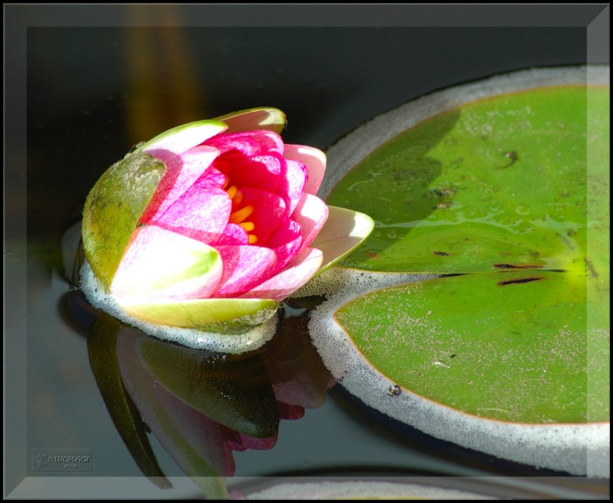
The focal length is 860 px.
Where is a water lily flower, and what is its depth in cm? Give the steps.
Pixel: (215, 223)
Edge pixels: (84, 250), (369, 218)
Size in pixels = √((369 − 84)² + (250 − 218)²) = 287 px
True size ≈ 8.5 cm
Depth = focal length × true size ÷ size in pixels = 860 × 8.5 ÷ 287 = 25.5 cm
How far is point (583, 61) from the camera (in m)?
0.369
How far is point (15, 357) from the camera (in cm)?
27.7
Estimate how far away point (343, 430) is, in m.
0.266
